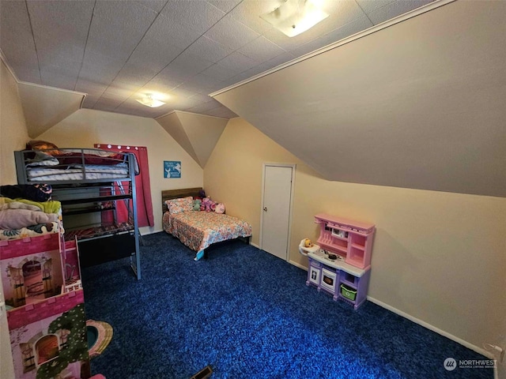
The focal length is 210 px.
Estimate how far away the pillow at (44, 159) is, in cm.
209.4
